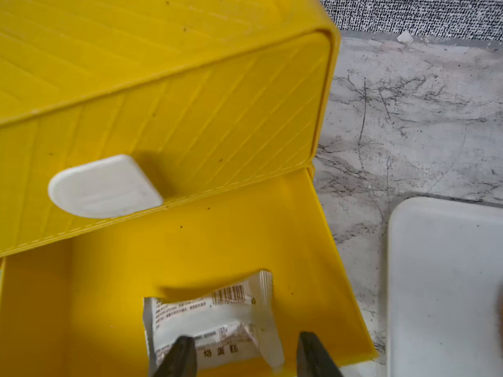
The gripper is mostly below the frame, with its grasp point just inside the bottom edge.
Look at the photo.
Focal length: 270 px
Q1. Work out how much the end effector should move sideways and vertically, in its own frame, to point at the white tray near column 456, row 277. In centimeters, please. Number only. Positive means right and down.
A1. [19.5, 8.8]

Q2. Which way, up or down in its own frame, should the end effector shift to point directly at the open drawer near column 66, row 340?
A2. down

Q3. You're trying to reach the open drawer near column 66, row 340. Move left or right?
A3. left

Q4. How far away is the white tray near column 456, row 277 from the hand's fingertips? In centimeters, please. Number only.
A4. 25.2

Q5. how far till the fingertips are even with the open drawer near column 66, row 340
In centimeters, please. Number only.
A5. 6.2

